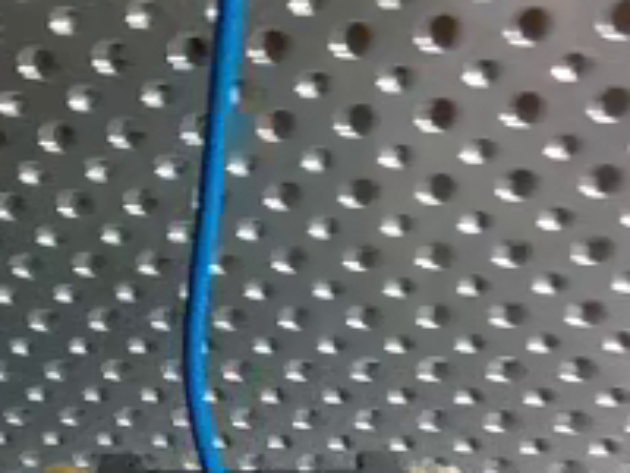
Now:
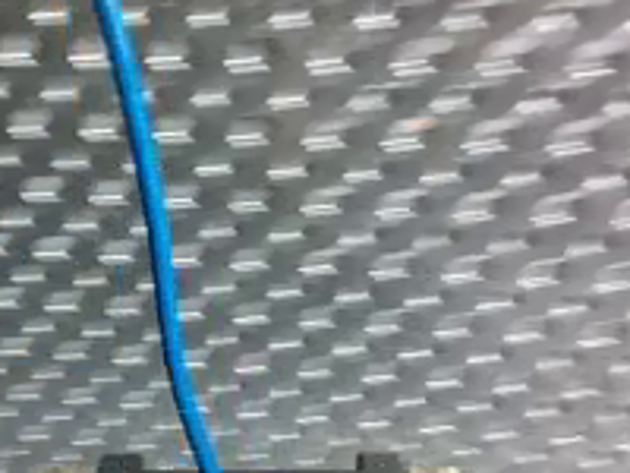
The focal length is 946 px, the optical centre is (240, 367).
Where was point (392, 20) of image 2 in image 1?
out of view
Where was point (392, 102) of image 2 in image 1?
out of view
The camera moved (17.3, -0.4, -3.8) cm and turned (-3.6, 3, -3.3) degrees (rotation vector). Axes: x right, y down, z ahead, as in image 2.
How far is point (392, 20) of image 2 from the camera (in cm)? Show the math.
In image 1: out of view, so can't triangulate
Estimated depth ≈ 22.4 cm
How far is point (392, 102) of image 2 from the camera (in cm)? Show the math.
In image 1: out of view, so can't triangulate
Estimated depth ≈ 23.7 cm
